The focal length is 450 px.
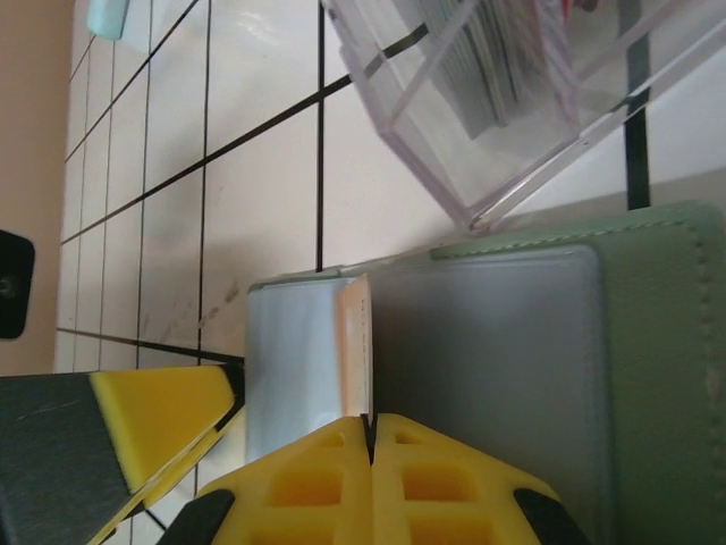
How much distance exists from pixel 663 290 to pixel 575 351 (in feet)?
0.05

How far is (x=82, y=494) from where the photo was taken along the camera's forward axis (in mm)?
118

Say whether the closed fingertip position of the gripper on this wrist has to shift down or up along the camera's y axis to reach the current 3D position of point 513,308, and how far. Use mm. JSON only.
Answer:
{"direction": "up", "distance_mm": 29}

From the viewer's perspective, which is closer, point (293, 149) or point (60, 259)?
point (293, 149)

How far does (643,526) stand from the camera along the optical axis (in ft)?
0.21

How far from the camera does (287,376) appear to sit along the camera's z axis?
5.49 inches

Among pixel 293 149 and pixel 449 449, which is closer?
pixel 449 449

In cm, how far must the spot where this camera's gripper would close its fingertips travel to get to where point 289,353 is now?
5.3

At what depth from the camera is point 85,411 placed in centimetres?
12.2

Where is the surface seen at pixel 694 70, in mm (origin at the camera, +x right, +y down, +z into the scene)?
(59, -37, 79)

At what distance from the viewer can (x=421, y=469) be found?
2.73 inches

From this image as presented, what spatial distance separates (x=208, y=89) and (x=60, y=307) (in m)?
0.41

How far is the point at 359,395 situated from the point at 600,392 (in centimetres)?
4.4

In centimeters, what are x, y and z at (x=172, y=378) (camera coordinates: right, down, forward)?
(-5.8, 3.1, 13.7)

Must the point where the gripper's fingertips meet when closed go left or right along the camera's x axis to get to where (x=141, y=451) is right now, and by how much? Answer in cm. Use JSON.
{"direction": "left", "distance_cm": 6.3}

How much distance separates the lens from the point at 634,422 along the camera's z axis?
67 mm

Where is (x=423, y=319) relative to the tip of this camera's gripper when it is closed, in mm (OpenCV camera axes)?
(11, -25, 2)

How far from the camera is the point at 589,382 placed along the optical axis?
0.07m

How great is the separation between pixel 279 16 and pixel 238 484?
18.6 cm

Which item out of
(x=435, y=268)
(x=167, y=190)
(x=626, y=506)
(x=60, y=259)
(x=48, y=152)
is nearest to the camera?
(x=626, y=506)

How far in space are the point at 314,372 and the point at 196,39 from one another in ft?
0.72

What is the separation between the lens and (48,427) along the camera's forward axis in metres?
0.12

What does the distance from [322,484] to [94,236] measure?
422 millimetres

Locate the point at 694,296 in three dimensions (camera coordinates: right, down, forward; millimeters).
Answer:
(47, 3, 63)

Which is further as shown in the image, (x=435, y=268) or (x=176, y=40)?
(x=176, y=40)

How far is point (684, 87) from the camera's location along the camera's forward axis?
80 mm

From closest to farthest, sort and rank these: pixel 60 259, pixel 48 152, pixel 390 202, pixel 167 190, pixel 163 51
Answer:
pixel 390 202
pixel 167 190
pixel 163 51
pixel 60 259
pixel 48 152
